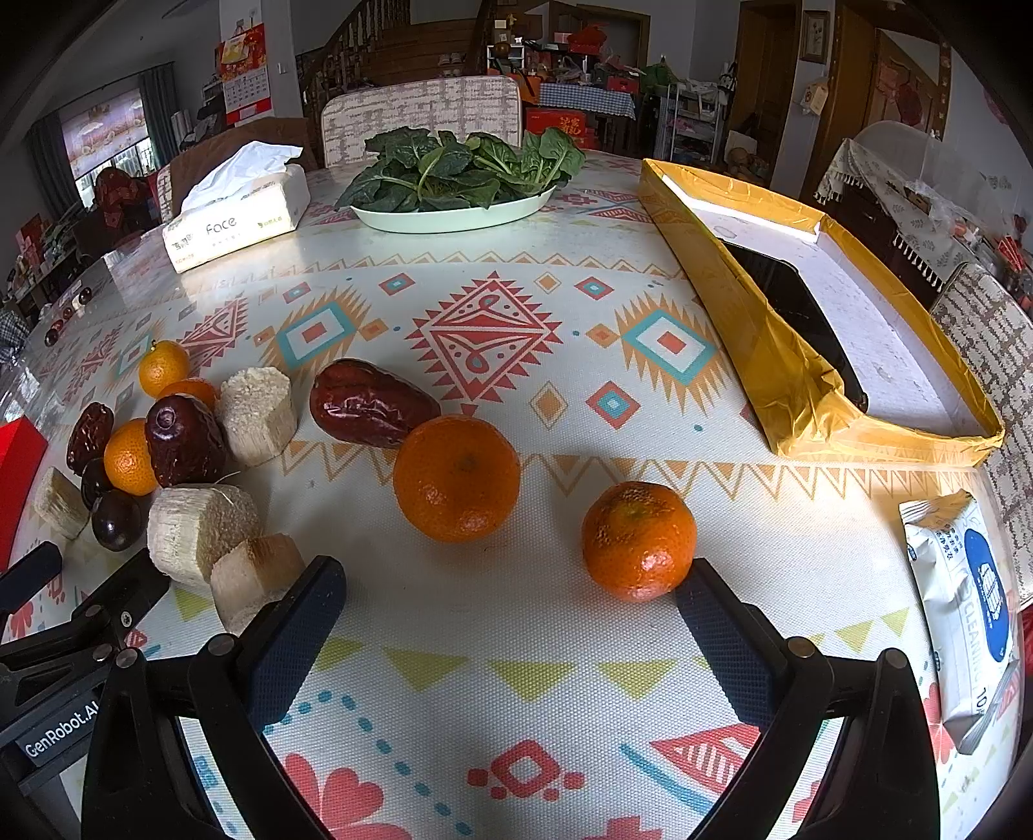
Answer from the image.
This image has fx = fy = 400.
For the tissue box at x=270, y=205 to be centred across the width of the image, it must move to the right.
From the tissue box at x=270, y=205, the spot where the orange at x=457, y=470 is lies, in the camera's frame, 19.6cm right, 21.8cm down and 15.0cm back.
